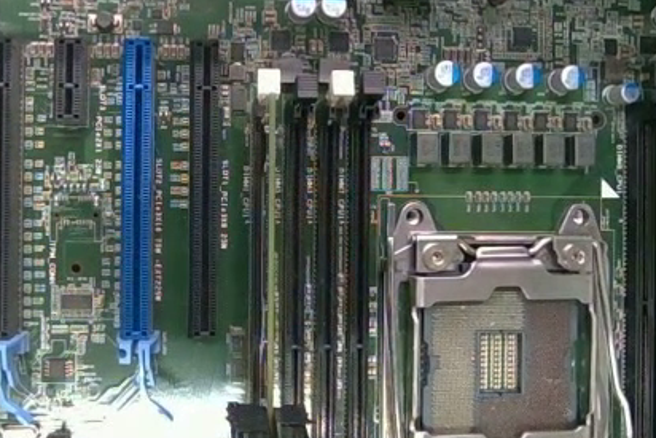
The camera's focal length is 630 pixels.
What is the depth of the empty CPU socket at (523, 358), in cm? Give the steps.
Actual size: about 7.5 cm
Endpoints: (389, 356), (610, 360)
Apparent size = sqrt((610 - 389)^2 + (360 - 356)^2) = 221 px
Distance = focal length * actual size / apparent size = 630 * 7.5 / 221 = 21.4 cm
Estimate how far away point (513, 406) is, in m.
0.20
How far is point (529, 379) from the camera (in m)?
0.20
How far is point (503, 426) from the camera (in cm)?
20.2
